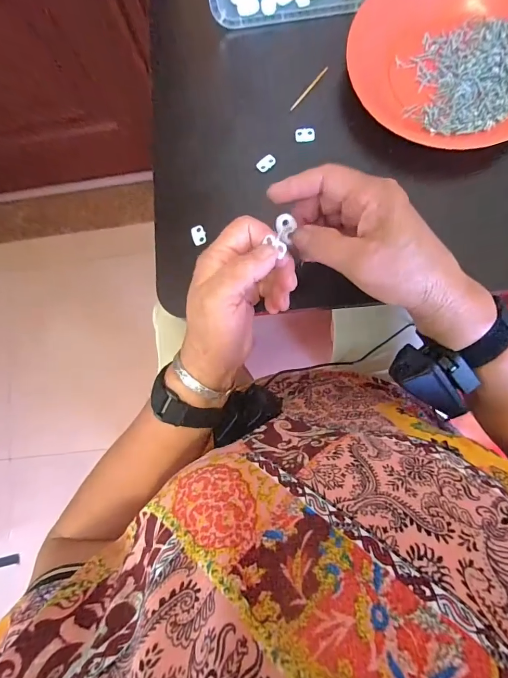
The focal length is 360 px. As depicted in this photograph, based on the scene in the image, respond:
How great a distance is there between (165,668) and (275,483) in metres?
0.10

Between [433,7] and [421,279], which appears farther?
[433,7]

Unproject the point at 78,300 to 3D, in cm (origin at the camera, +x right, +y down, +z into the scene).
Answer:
(-64.4, -14.3, 131.1)

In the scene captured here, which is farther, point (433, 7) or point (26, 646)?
point (433, 7)

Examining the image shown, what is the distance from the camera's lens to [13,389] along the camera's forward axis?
1219 mm

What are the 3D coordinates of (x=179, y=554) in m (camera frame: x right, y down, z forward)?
(-0.039, 0.113, 0.187)

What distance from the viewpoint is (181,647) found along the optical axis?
15.4 cm

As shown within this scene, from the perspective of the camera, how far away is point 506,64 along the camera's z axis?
0.34 m

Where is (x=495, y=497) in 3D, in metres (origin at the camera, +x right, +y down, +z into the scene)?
(0.127, 0.083, 0.187)

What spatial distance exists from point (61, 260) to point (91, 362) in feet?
1.28

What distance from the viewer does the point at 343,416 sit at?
0.983ft

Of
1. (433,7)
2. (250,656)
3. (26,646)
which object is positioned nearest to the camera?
(250,656)

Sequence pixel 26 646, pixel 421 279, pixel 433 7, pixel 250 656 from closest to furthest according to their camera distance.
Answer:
pixel 250 656
pixel 26 646
pixel 421 279
pixel 433 7

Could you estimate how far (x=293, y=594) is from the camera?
16.6 cm

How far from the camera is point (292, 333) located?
109.8 cm

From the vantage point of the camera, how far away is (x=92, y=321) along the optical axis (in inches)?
53.23

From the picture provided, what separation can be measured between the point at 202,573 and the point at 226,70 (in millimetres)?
433

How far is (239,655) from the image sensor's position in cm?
14.5

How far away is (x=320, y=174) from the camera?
0.24 metres

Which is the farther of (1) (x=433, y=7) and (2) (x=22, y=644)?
(1) (x=433, y=7)

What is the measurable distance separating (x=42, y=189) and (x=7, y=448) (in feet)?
3.07

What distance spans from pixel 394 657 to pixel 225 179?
36.6 cm

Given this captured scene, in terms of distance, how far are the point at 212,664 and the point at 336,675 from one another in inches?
1.94
